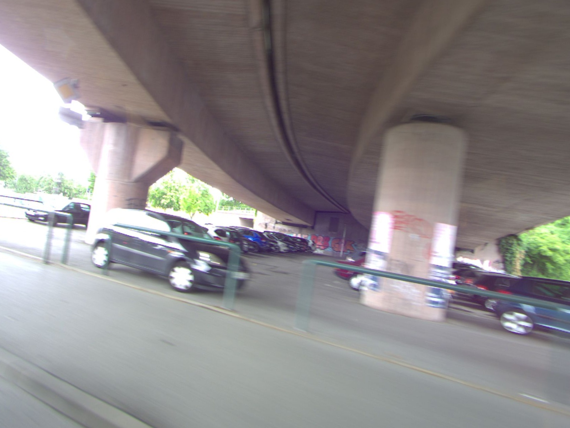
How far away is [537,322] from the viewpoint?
8871mm

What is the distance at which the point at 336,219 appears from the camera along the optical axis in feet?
152

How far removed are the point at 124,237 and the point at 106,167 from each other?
21.4 feet

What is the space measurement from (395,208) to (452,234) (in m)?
1.55

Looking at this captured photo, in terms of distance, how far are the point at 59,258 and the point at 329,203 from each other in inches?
1340

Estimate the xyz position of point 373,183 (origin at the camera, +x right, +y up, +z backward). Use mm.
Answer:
(4382, 1475, -17870)

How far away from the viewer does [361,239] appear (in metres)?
45.1

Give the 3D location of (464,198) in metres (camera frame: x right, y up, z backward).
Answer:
(8.51, 0.71, -17.26)

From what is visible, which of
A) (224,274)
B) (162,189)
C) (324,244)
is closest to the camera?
(224,274)

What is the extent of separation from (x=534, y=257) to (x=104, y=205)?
154 feet

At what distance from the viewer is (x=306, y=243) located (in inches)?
1495

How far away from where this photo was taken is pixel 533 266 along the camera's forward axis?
142ft

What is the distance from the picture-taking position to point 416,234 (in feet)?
28.7

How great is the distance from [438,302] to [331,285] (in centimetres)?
532

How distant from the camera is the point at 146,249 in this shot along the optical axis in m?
7.01

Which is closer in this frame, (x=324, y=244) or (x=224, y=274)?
(x=224, y=274)

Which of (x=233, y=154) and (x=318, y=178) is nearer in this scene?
(x=233, y=154)

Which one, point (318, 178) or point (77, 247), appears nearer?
point (77, 247)

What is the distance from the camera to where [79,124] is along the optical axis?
23.6 feet

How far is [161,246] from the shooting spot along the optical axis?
22.5 ft

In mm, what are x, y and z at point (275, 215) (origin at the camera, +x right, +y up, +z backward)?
(-1211, -205, -41822)

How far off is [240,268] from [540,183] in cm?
1196

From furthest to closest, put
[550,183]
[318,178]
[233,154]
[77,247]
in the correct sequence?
[318,178] → [233,154] → [550,183] → [77,247]
